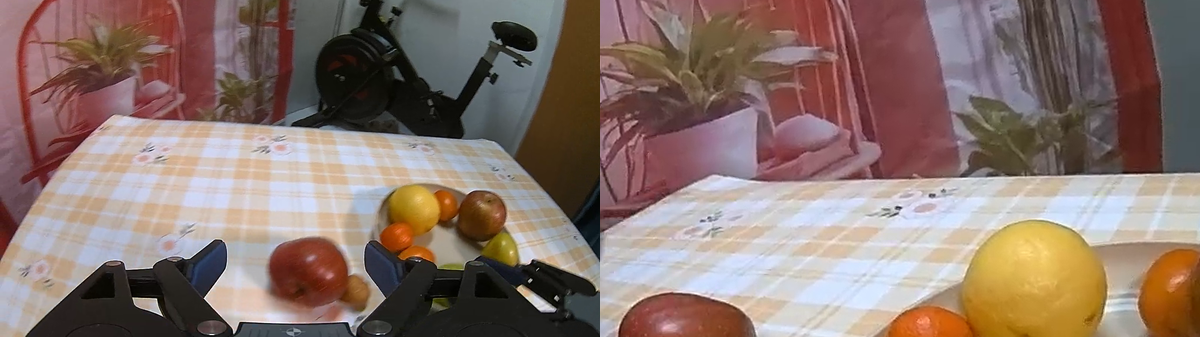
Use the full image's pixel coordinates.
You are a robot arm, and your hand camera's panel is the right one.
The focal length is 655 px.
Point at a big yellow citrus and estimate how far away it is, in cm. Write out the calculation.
Position in the image: (1036, 292)
Opposite edges: (974, 333), (1095, 252)
Apparent size = sqrt((1095 - 974)^2 + (333 - 252)^2) = 146 px
Physical size: about 5.4 cm
Distance = focal length * physical size / apparent size = 655 * 5.4 / 146 = 24.2 cm
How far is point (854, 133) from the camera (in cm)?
82.7
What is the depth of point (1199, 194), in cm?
38.1
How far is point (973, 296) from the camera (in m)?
0.24
